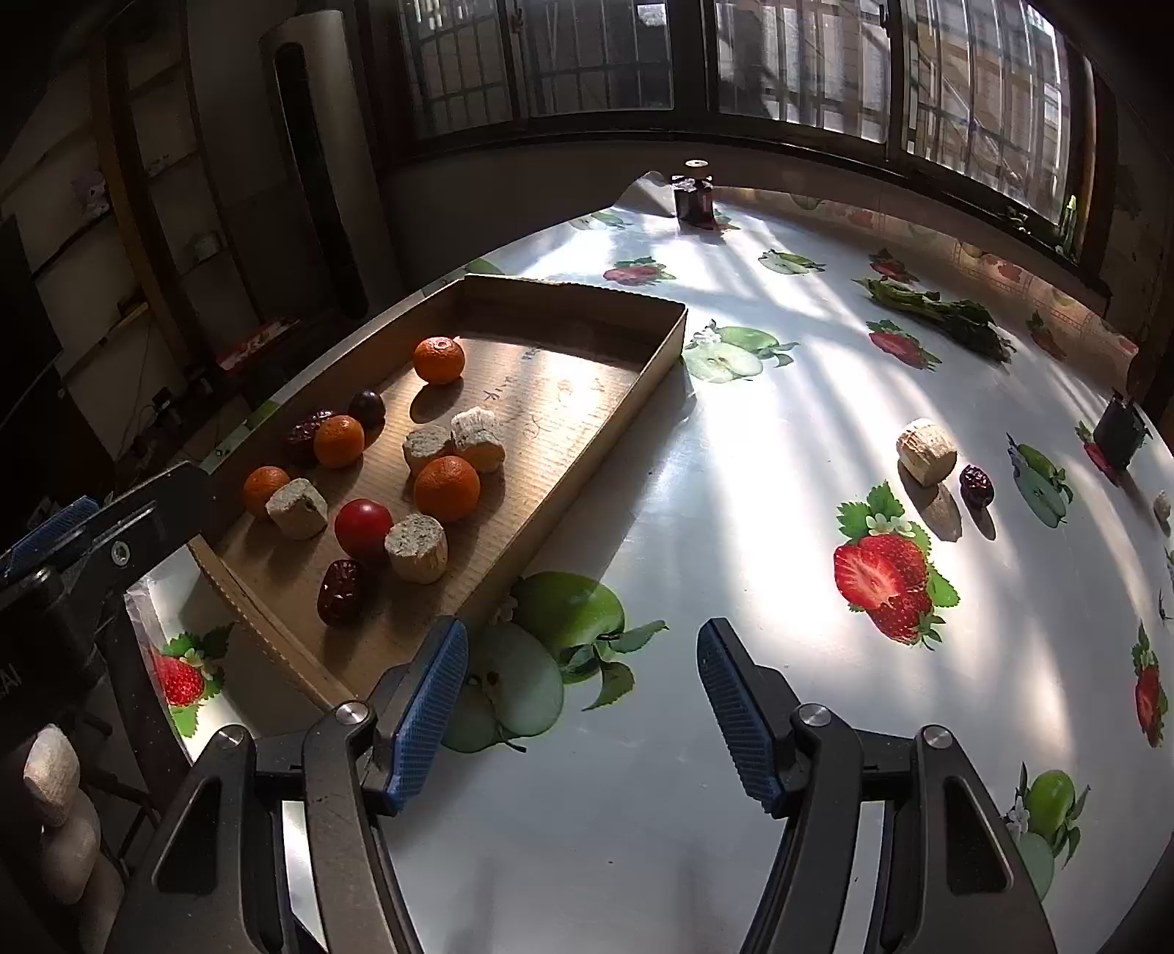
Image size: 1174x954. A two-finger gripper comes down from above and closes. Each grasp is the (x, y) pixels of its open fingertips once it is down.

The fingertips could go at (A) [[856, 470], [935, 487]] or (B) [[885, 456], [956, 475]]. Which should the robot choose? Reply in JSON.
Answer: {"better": "B", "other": "finger_hits_object"}

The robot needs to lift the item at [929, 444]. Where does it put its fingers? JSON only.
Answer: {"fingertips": [[880, 434], [960, 492]]}

